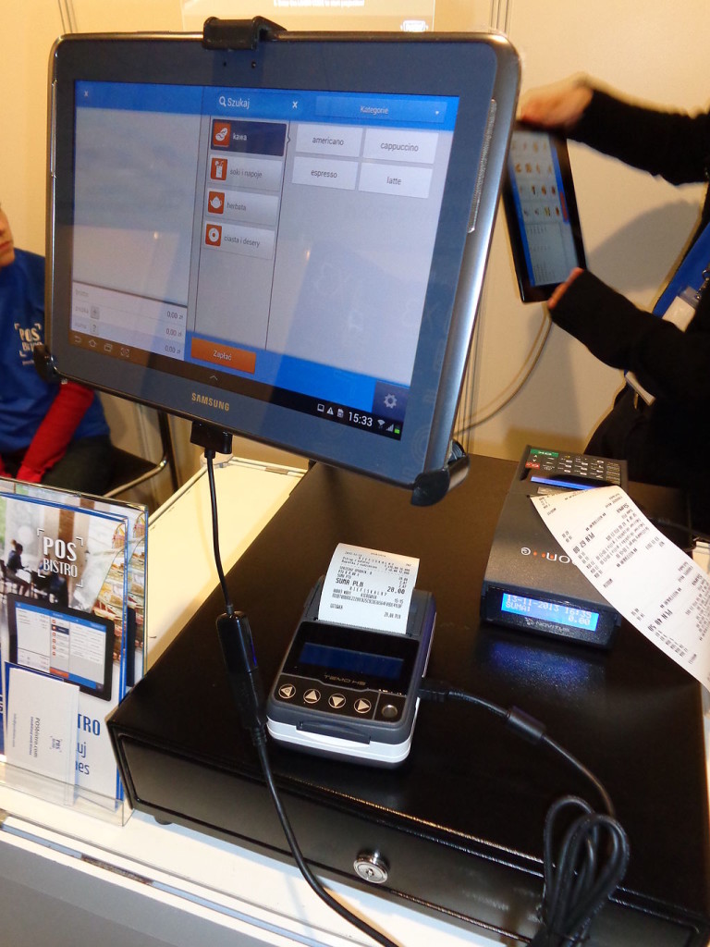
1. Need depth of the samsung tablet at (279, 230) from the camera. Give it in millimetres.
~501mm.
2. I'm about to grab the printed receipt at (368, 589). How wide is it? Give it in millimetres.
~58mm.
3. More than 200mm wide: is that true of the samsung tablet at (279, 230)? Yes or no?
Yes.
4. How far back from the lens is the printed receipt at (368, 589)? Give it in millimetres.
~575mm.
